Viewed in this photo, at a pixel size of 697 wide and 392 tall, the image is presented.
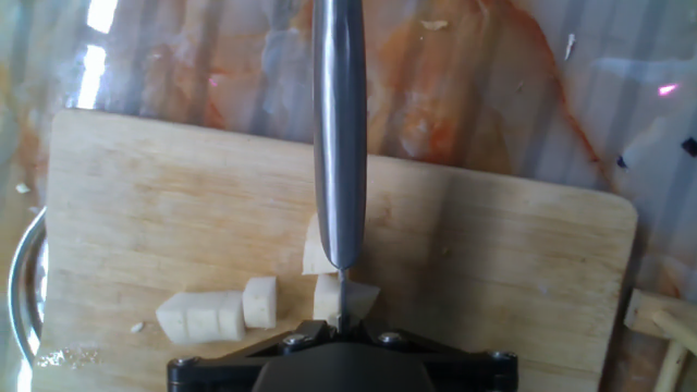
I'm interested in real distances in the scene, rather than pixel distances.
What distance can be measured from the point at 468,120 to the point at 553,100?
0.05 meters

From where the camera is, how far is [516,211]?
0.867ft

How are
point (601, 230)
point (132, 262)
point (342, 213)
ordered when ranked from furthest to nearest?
point (132, 262) > point (601, 230) > point (342, 213)

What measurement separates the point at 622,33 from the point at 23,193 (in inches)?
14.55

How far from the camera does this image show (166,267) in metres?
0.29

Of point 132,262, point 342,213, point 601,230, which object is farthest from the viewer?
point 132,262

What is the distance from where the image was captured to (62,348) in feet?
1.01

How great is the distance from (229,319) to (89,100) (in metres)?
0.16

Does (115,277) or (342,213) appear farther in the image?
(115,277)

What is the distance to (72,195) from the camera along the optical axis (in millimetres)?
294

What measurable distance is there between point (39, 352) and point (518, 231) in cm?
30.0

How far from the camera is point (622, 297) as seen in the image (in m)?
0.28

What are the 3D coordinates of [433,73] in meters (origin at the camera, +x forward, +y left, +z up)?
(0.279, -0.047, 0.067)

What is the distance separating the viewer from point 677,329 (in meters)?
0.24

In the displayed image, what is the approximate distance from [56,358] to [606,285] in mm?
327

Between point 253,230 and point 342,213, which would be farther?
point 253,230

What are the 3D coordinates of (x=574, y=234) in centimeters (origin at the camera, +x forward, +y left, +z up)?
(26.2, -11.8, -2.3)

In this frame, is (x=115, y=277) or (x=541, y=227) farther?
(x=115, y=277)

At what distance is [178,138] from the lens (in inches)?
11.14

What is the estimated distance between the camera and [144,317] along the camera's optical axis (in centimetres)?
29.7

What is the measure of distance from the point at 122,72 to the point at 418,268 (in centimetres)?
21.3

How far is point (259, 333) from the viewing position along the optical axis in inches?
11.27

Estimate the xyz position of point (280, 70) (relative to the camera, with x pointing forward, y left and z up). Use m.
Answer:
(0.289, 0.042, 0.071)
